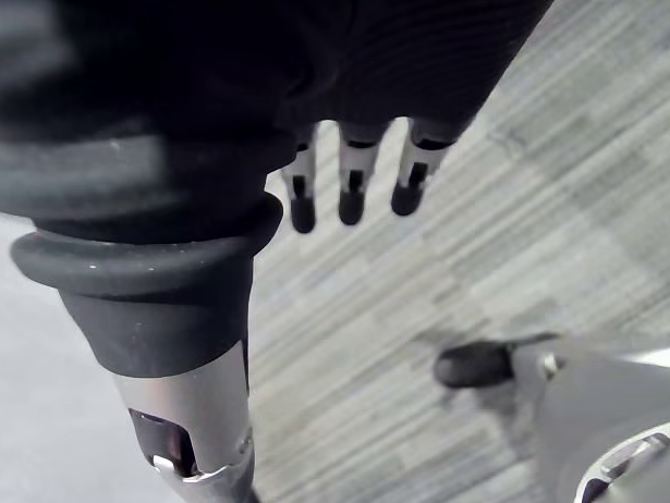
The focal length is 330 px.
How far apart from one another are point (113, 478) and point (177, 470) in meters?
0.53

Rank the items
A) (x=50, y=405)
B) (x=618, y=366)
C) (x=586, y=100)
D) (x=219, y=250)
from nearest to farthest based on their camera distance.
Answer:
(x=219, y=250)
(x=618, y=366)
(x=50, y=405)
(x=586, y=100)

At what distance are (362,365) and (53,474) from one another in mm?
451

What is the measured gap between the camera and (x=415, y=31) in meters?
0.07

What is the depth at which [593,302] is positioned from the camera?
47.6cm

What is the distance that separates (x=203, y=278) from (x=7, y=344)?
1.955ft

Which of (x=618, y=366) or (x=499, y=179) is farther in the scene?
(x=499, y=179)

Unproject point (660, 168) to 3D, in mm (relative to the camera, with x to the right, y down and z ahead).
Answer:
(468, -119, 482)

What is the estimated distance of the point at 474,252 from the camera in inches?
21.52

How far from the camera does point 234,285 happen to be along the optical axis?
0.07 metres

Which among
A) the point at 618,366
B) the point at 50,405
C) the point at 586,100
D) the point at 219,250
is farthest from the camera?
the point at 586,100

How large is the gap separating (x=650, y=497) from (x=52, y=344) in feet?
2.23

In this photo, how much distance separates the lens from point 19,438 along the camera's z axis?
384 millimetres

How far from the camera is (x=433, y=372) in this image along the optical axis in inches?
20.86

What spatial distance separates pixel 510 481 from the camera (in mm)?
466

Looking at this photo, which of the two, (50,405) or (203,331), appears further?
(50,405)

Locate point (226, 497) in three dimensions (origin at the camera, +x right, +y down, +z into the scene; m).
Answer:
(-0.031, 0.070, 0.090)

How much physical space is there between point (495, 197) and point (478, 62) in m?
0.53

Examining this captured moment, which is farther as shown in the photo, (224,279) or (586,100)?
(586,100)

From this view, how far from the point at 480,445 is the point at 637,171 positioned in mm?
465

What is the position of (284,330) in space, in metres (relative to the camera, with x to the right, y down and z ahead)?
(-0.099, 0.157, 0.644)

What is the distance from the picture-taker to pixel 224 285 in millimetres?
64

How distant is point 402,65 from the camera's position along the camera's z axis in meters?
0.07
